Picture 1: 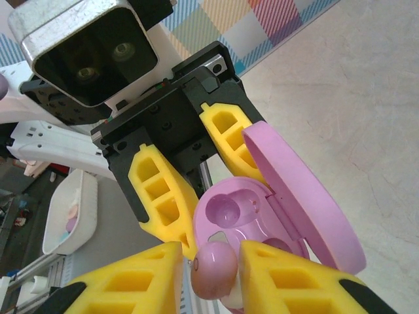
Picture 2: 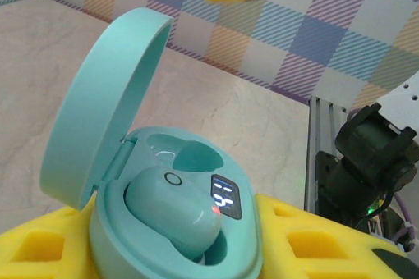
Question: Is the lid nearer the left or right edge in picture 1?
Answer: right

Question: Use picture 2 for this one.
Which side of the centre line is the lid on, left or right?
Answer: left

